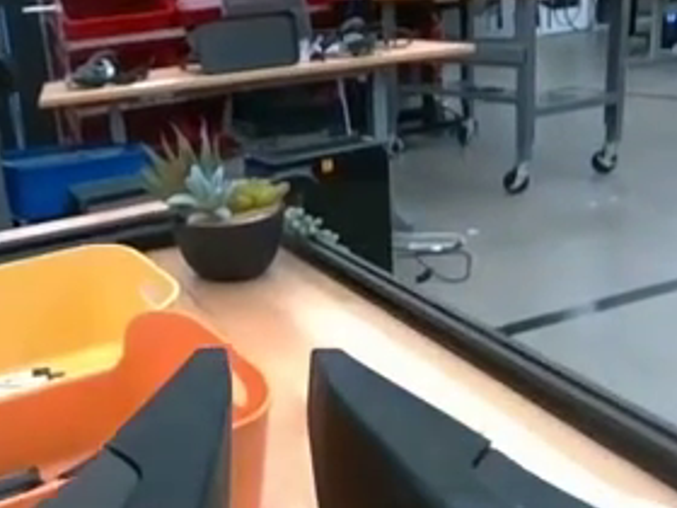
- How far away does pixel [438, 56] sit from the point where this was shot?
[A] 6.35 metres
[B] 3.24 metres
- [B] 3.24 metres
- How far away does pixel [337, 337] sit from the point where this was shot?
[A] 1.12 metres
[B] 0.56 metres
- [B] 0.56 metres
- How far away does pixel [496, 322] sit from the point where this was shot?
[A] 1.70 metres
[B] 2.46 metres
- [B] 2.46 metres
